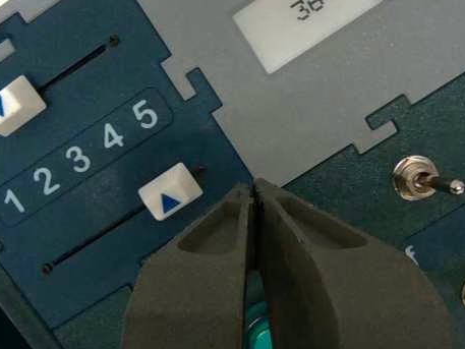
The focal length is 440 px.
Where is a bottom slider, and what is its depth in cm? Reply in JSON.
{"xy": [170, 190], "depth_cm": 15.2}
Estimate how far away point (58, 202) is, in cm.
16.4
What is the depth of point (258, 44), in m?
0.156
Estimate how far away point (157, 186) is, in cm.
15.4
